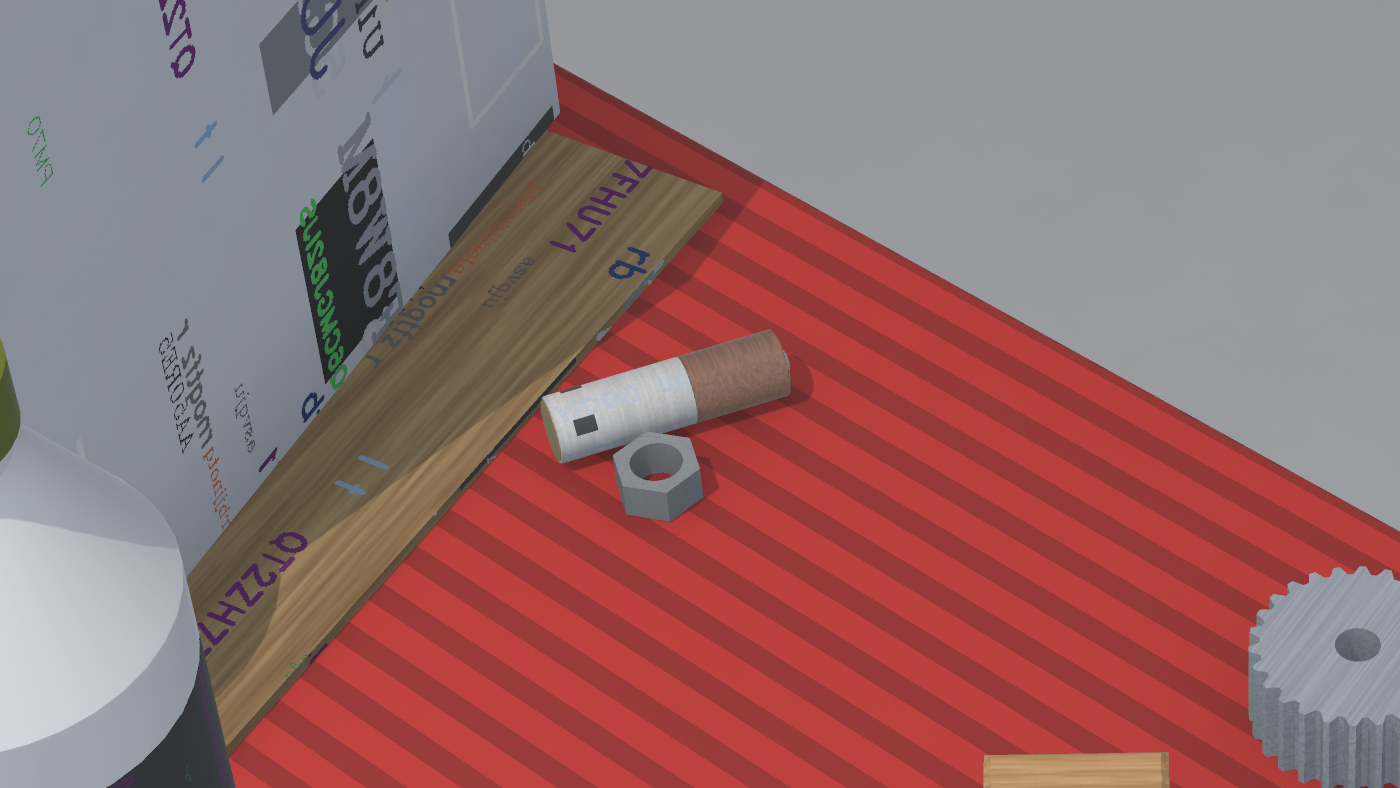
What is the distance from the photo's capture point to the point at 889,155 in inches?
85.32

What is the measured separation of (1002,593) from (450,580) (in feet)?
0.363

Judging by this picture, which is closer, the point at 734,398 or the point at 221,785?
the point at 221,785

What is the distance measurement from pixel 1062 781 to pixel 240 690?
0.567 feet

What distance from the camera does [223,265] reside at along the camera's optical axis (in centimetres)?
91.2

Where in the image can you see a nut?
(653, 461)

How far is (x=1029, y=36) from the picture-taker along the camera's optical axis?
2221 mm

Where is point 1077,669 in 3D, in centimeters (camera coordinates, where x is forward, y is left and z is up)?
(90.0, -7.3, -5.3)

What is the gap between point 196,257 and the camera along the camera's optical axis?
902 mm

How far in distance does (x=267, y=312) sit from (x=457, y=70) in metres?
0.077

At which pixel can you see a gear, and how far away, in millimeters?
(1330, 679), 867 millimeters

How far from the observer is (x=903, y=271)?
38.83 inches

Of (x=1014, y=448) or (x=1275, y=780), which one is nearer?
(x=1275, y=780)

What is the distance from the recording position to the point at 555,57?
223.9cm

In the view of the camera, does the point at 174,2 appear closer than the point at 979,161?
Yes

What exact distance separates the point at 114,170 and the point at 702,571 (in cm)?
14.7

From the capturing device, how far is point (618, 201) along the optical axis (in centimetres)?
100.6

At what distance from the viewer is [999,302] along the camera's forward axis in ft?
6.852

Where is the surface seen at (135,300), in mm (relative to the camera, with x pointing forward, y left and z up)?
(886, 107, 18)
